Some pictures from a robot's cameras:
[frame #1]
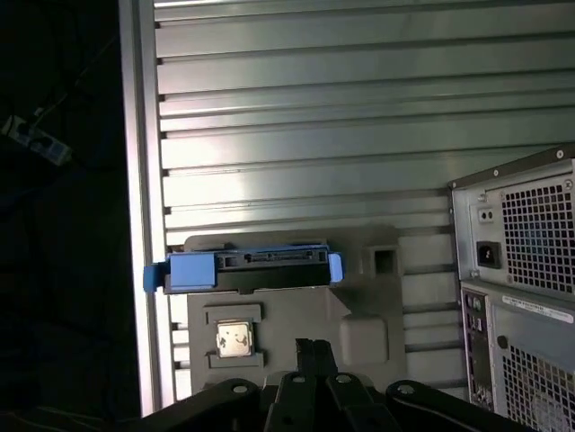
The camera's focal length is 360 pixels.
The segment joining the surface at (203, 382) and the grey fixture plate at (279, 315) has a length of 101 mm.
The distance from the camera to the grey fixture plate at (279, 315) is 358 mm.
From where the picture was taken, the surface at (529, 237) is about 272 mm away.
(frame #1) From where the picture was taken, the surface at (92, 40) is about 1215 mm away.
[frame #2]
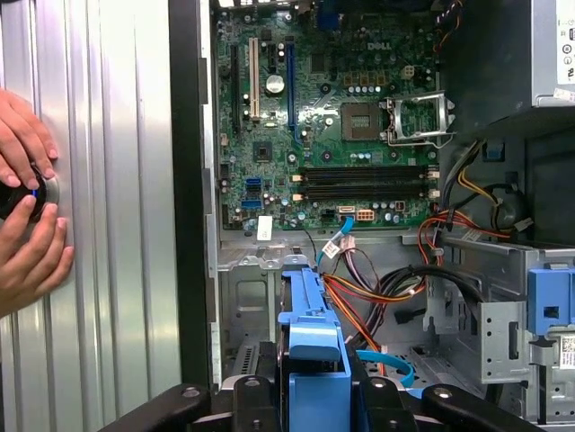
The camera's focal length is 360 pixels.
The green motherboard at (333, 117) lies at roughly 397 mm from the camera.
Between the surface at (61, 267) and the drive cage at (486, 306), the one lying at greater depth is the surface at (61, 267).
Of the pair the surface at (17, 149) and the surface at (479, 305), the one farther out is the surface at (17, 149).
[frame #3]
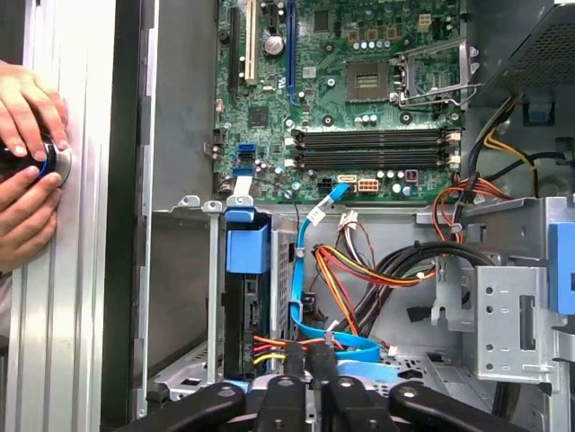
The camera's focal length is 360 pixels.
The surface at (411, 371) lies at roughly 311 mm from the camera.
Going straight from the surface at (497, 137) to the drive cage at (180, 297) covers 329 mm.
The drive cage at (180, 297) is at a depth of 309 mm.
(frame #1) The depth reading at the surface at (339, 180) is 371 mm.
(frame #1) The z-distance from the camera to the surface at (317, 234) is 364 mm.
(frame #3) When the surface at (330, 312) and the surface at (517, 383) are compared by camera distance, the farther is the surface at (330, 312).
